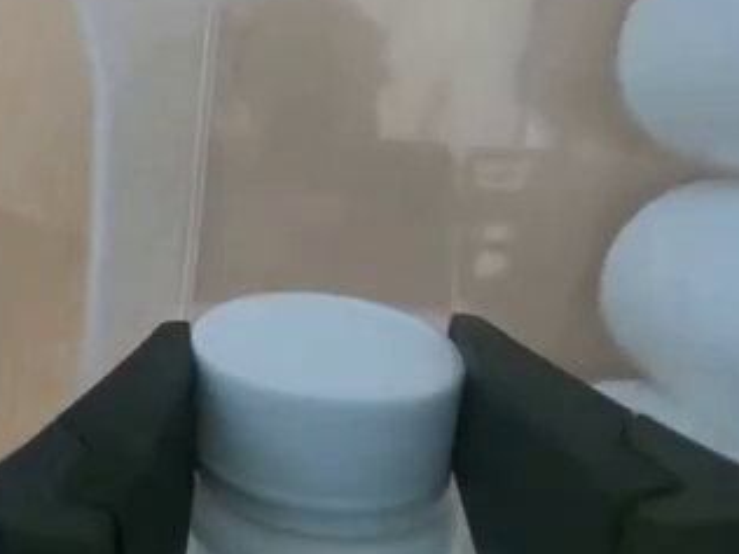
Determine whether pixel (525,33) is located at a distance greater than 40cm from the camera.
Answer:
No.
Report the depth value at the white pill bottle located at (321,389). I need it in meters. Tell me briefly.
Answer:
Along the camera's viewing axis, the white pill bottle located at (321,389) is 0.085m out.
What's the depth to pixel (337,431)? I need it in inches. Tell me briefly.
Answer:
Pixel (337,431) appears at a camera distance of 3.3in.
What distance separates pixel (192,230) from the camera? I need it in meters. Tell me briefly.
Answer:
The camera sees pixel (192,230) at a depth of 0.148m.
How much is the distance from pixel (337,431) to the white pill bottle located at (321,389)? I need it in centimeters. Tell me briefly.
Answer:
The 3D distance between pixel (337,431) and the white pill bottle located at (321,389) comes to 0.5cm.
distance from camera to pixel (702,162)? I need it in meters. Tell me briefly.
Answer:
Pixel (702,162) sits 0.153m from the camera.
